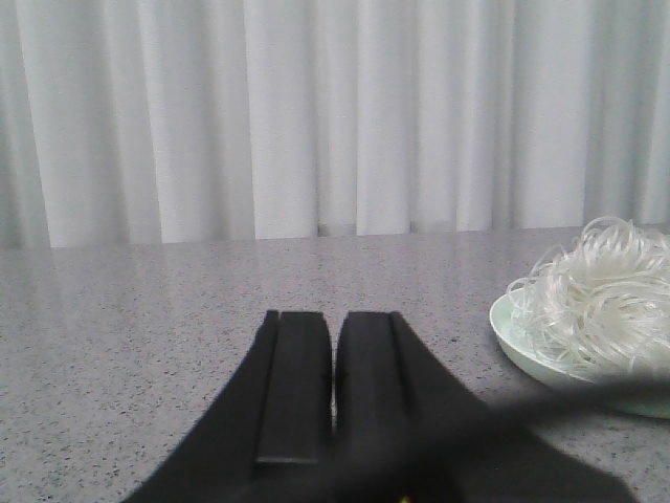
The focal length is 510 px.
Point to the plate.
513,335

